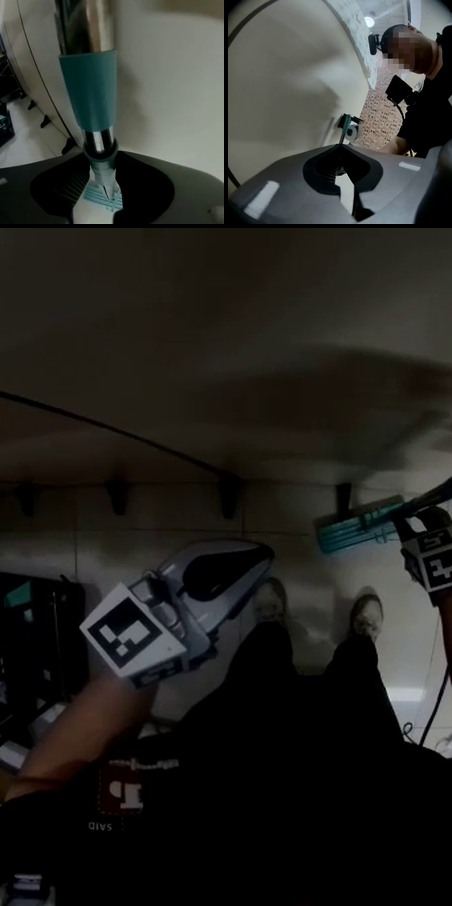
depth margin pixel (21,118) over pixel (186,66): 99.0 centimeters
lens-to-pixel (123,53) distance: 10.7 centimeters
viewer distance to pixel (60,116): 54.7 centimeters
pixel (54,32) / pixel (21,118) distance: 149.4 centimeters
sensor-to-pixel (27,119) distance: 105.1 centimeters
